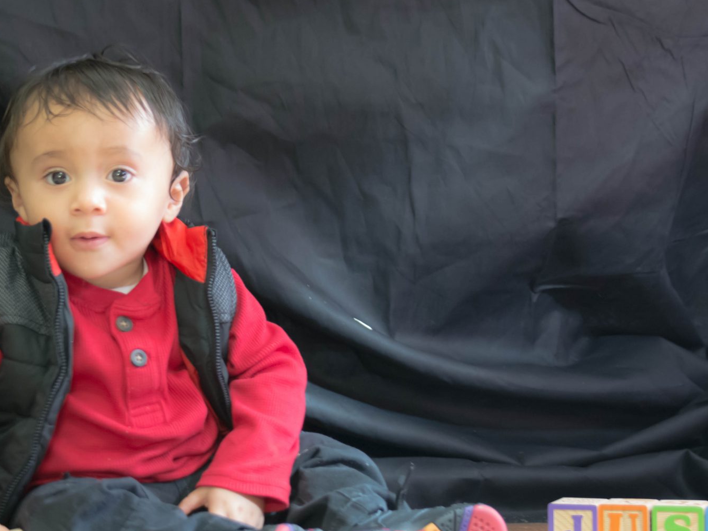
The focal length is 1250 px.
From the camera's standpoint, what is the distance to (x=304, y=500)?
4.93 feet

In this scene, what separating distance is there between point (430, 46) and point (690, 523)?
85 cm

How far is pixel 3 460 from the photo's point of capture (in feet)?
4.70

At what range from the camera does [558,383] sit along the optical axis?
6.47 ft

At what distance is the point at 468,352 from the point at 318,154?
1.32ft

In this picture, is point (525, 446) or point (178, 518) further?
point (525, 446)

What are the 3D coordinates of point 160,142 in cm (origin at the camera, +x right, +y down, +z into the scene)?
(-24, -15, 152)

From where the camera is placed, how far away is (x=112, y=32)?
1870 millimetres

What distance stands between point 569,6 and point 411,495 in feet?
2.60

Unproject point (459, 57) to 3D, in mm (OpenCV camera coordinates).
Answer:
(166, -328, 1974)

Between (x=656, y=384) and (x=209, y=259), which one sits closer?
(x=209, y=259)

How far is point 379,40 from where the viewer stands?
1.96 m

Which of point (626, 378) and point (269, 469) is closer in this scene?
point (269, 469)

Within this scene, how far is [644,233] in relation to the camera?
2.03 metres

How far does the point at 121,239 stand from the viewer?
1467mm

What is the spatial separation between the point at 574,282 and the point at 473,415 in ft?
0.91

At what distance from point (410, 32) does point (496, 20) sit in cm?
14

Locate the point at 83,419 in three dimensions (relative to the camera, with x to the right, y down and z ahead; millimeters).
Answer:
(-320, 182, 1460)

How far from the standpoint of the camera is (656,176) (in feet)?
6.61

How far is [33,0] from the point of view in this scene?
6.06ft
